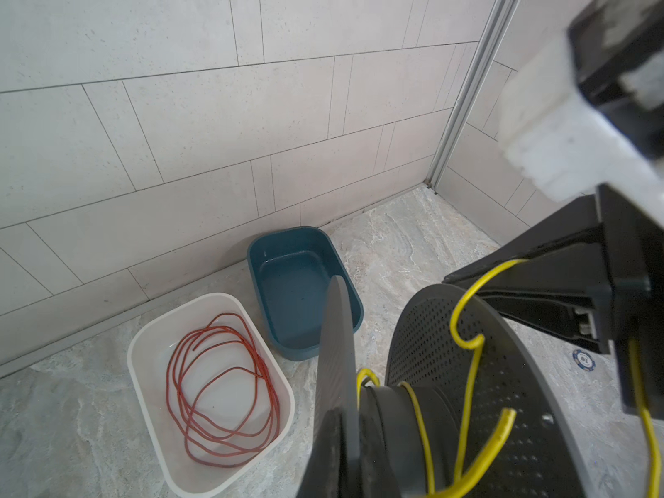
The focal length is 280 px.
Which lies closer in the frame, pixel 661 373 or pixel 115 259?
pixel 661 373

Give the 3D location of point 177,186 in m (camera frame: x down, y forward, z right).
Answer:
(-0.088, 0.443, -0.237)

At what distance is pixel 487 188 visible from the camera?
0.750 m

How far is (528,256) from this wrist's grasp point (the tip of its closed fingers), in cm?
11.4

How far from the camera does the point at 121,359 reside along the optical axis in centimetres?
44.8

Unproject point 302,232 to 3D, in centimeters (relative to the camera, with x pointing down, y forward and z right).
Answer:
(-3.0, 58.2, -6.1)

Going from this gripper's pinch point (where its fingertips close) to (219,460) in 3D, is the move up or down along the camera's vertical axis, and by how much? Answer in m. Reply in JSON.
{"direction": "down", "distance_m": 0.215}

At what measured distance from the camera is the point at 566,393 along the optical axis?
0.474m

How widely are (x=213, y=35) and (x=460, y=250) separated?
613 millimetres

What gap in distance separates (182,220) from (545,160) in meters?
0.516

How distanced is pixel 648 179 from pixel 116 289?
618 mm

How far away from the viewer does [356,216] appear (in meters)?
0.715

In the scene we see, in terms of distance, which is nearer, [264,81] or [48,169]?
[48,169]

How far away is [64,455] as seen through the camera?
36.5 cm

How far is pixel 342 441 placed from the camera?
75 millimetres

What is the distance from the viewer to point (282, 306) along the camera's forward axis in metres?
0.527

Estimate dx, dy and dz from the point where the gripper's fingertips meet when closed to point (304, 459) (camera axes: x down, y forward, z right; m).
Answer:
(0.224, 0.291, -0.041)

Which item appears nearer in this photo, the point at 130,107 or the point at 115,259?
the point at 130,107

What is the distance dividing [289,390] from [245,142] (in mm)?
362

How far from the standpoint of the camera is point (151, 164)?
40.5 centimetres

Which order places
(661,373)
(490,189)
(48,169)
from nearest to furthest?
1. (661,373)
2. (48,169)
3. (490,189)

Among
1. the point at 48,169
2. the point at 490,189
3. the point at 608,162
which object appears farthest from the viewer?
the point at 490,189

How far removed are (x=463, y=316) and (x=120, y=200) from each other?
465 millimetres

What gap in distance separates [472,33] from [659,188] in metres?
0.712

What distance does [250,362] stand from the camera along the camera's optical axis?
0.455 meters

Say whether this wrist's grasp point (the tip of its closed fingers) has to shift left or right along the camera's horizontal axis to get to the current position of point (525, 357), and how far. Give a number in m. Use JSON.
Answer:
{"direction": "right", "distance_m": 0.068}

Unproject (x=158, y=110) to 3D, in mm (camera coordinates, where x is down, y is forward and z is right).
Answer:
(-163, 371, -219)
